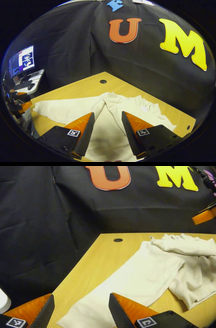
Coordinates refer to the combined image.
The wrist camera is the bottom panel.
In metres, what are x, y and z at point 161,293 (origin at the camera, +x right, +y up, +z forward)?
(0.132, -0.120, 0.225)

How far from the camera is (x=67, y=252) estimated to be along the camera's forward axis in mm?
782

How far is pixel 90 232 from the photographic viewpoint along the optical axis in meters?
0.798

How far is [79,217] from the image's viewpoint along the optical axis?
2.457ft

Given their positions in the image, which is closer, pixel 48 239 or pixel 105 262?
pixel 105 262

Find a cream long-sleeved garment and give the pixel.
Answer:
(196, 268)

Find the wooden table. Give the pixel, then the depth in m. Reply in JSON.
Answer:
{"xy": [98, 261], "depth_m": 0.405}

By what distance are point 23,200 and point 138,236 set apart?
0.749 m

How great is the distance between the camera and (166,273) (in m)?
0.284

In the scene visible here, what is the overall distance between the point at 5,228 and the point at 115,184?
2.481 ft

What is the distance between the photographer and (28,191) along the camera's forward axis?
498 mm

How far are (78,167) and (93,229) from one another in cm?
54.7

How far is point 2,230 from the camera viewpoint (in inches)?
16.64

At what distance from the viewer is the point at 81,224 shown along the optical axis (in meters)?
0.771

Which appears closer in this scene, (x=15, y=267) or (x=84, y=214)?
(x=15, y=267)

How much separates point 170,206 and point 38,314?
0.817m

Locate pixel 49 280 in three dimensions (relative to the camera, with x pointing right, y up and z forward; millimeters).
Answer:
(-419, -288, 705)

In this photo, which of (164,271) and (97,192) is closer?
(164,271)

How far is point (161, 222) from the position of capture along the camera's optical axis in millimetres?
676
